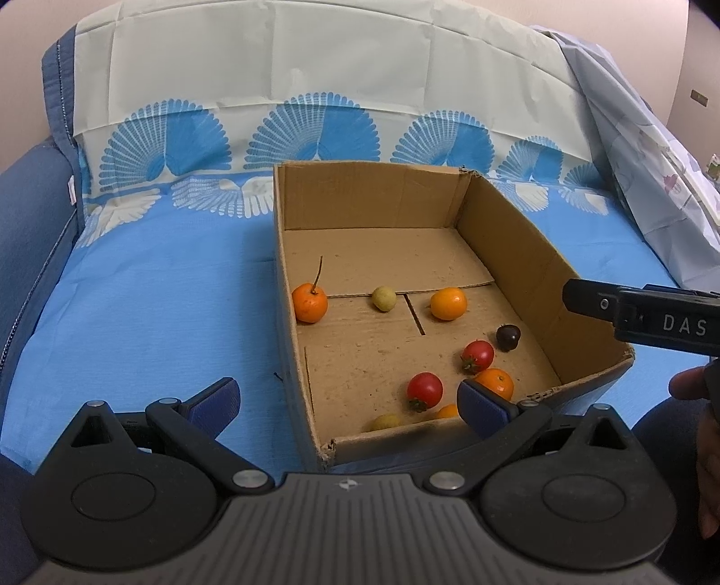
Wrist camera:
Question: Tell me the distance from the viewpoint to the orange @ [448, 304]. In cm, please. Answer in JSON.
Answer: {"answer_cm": 35.0}

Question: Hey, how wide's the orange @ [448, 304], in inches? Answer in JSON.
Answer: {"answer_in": 1.7}

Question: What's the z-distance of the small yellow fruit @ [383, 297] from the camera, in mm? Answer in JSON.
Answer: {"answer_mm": 360}

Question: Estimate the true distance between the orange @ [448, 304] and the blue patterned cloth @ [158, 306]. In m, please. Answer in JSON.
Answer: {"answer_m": 0.343}

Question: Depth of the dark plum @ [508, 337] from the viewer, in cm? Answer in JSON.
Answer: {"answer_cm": 32.7}

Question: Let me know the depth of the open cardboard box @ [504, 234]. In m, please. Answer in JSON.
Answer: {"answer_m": 0.392}

